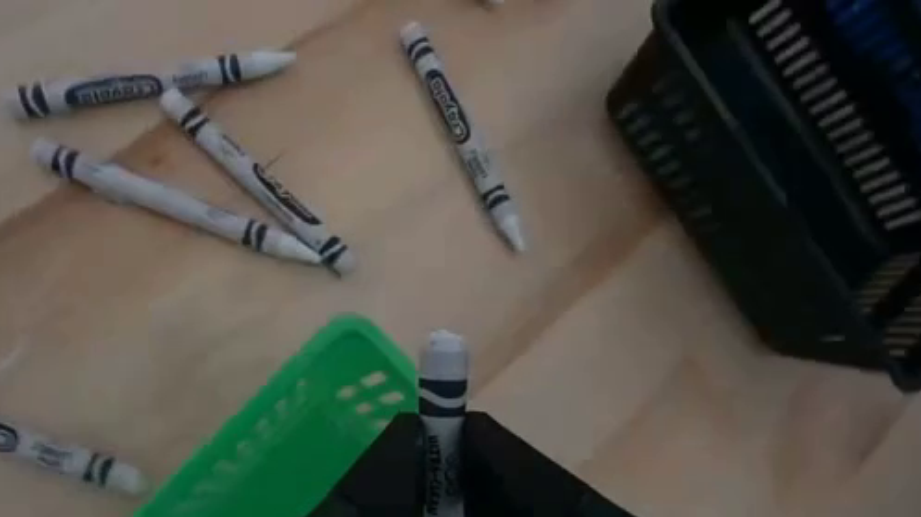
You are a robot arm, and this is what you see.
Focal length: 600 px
Aiming the tool tip at the black slotted plastic basket located at [803, 167] without moving forward requires eighteen centimetres to the right and four centimetres up.
To center on the small green slotted plastic tray located at [278, 462], the arm must translate left.
Projected onto the approach axis, the distance from the fingertips to the black slotted plastic basket located at [803, 167] comes to eighteen centimetres.
The silvery-grey paper-wrapped crayon located at [440, 430] lies roughly one centimetre from the fingertips.
The forward offset of the small green slotted plastic tray located at [278, 462] from the gripper's fingertips along the approach axis is seven centimetres.
